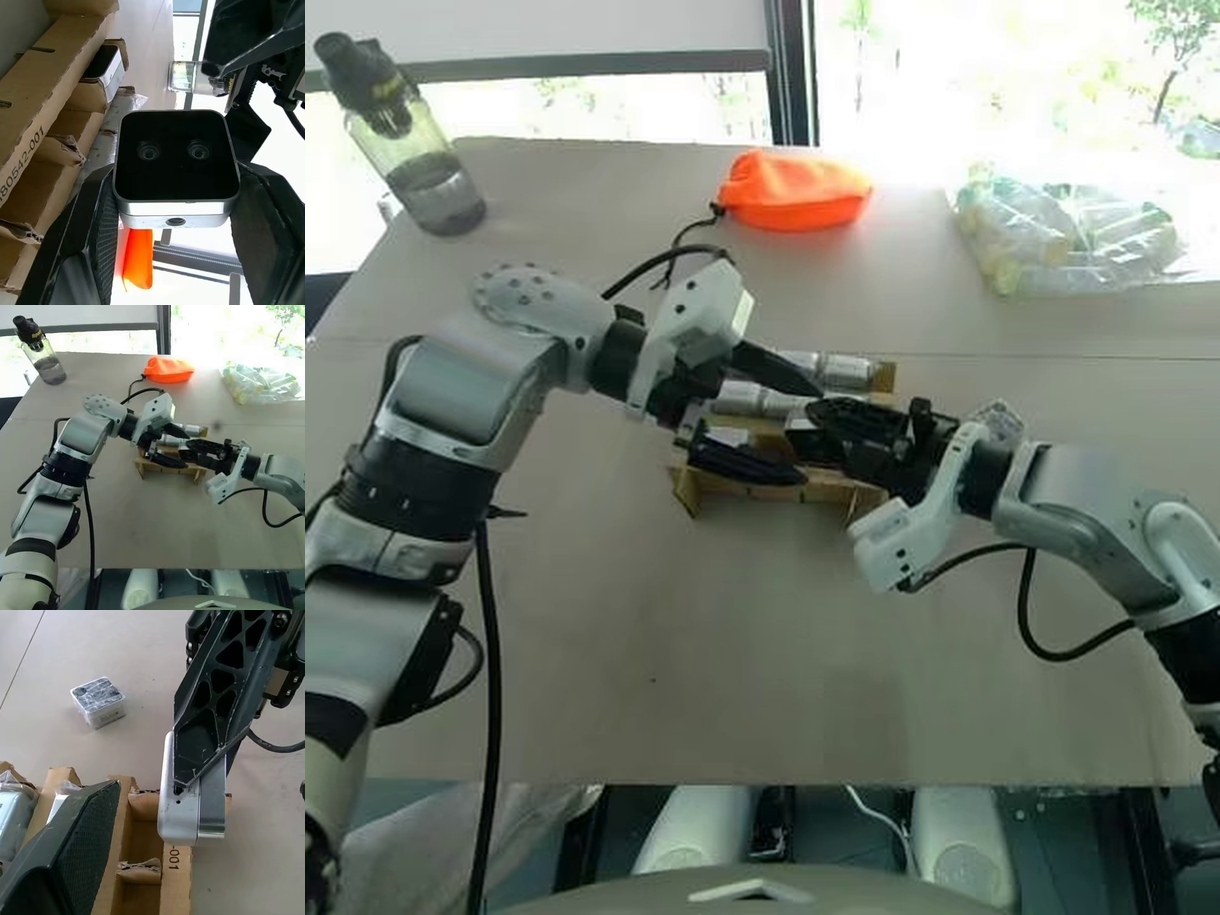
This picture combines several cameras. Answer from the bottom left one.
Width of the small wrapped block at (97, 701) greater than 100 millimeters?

no

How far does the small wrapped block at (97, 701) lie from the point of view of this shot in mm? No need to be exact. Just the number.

249

